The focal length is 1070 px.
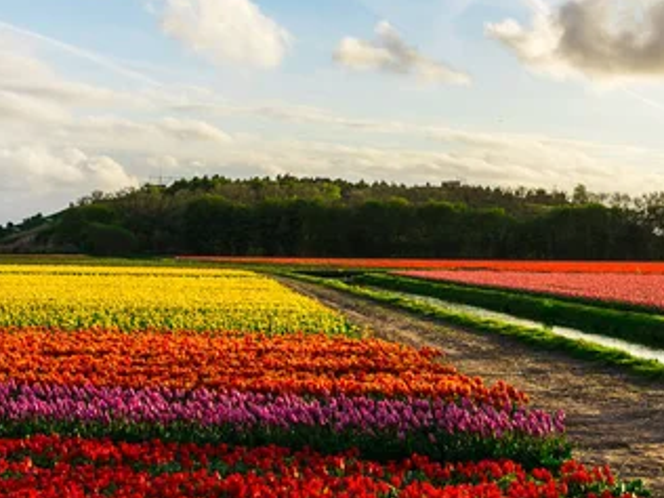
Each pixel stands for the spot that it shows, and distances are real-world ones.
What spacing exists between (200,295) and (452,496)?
31726mm

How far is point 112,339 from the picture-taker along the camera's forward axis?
21.4 meters

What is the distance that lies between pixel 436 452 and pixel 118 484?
3541 mm

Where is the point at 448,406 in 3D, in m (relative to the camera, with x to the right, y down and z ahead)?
(1.33, 1.80, 12.17)

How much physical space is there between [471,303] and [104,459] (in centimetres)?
3620

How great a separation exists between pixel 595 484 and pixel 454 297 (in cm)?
3961

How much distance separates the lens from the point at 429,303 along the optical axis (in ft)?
140

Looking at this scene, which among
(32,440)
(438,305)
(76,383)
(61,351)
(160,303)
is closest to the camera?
(32,440)

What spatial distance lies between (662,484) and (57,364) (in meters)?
9.71

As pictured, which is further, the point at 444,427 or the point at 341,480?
the point at 444,427

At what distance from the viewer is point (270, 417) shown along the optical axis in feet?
38.9

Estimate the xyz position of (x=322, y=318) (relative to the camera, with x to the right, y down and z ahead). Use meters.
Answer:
(-0.25, 1.85, 28.56)

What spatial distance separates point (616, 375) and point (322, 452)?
35.6 ft

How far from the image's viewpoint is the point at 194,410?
1238 centimetres

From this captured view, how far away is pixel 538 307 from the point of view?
131ft

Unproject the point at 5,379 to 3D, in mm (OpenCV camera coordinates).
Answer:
(-4400, 1761, 14622)

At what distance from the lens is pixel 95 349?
19220 mm

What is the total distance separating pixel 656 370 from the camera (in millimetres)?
20699

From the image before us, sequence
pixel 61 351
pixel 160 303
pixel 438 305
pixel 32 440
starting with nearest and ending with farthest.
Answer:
pixel 32 440 → pixel 61 351 → pixel 160 303 → pixel 438 305

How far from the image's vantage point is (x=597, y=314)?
34954 mm

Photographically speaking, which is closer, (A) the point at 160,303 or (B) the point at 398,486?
(B) the point at 398,486

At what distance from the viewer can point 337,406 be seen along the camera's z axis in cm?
1258

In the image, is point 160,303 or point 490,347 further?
point 160,303
